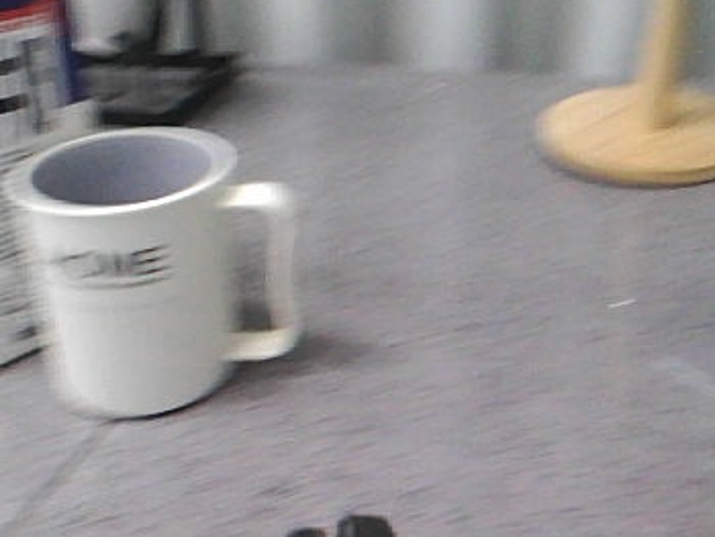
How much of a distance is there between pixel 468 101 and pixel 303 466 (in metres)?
0.406

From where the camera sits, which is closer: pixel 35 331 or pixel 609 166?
pixel 35 331

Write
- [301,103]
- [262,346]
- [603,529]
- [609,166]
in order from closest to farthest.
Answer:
[603,529]
[262,346]
[609,166]
[301,103]

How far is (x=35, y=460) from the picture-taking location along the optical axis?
38.7 centimetres

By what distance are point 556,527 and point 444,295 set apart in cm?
16.4

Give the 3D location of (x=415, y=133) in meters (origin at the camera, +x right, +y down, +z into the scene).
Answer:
(0.038, -0.089, 0.674)

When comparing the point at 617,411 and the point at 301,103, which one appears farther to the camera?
the point at 301,103

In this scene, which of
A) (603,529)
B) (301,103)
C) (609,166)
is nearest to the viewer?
(603,529)

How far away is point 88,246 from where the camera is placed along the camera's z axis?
1.203 feet

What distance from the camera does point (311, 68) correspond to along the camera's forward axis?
79.9cm

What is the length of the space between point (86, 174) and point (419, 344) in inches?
6.39

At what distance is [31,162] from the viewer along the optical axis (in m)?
0.404

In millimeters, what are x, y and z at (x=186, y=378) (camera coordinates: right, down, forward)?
(-70, 45, 406)

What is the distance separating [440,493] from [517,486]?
2.9cm

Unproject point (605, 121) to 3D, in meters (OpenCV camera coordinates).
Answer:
(0.155, -0.091, 0.643)

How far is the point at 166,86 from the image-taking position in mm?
753

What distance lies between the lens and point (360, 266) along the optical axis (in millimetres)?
517

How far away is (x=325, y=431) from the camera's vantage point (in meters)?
0.398

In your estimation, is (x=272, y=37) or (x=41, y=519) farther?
(x=272, y=37)

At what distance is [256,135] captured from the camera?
0.681 m

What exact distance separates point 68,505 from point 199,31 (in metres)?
0.458

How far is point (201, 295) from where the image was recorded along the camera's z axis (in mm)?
395

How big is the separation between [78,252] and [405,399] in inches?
5.69
